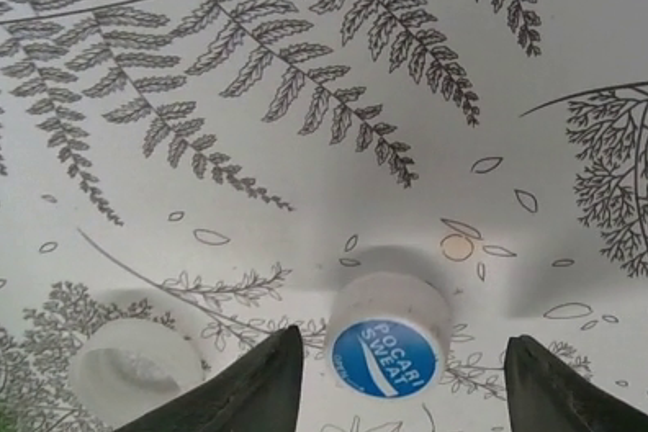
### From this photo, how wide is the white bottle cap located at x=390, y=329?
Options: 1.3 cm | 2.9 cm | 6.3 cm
2.9 cm

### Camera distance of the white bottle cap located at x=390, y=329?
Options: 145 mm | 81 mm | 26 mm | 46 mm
145 mm

